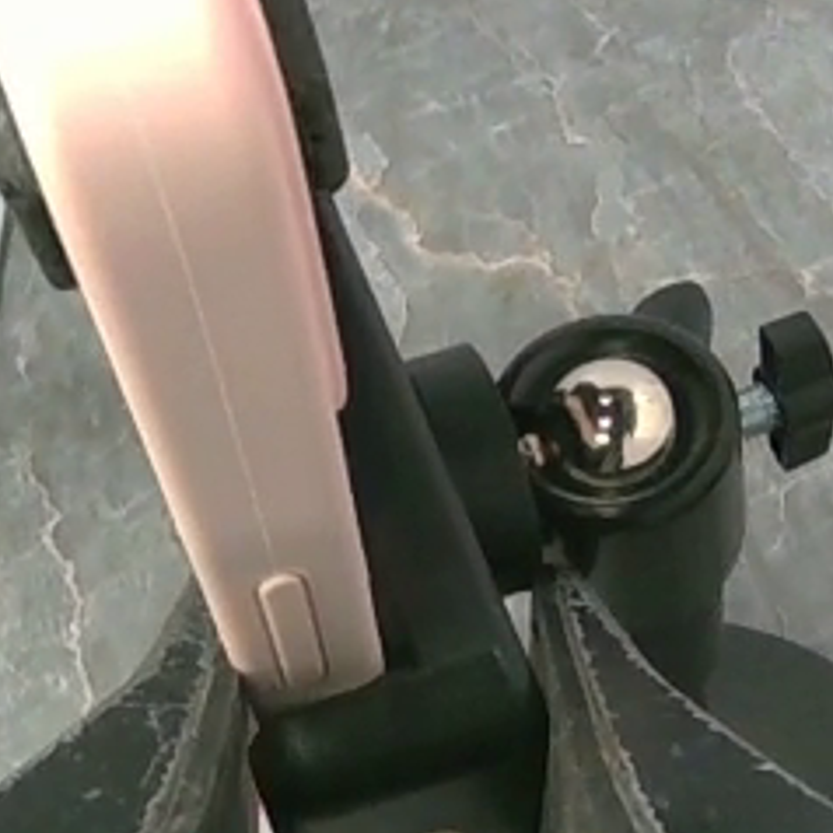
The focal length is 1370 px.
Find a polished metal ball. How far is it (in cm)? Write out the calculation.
Pixel: (607, 425)
Edge pixels: (544, 418), (673, 418)
Span in the image = 673 − 544 = 129 px
Actual span ≈ 1.4 cm
Distance = focal length × actual span / span in the image = 1370 × 1.4 / 129 = 14.9 cm
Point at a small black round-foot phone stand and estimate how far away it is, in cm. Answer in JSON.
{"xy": [796, 705], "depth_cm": 28.5}
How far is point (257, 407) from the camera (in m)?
0.085
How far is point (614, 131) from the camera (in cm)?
42.4
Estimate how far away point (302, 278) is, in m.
0.079
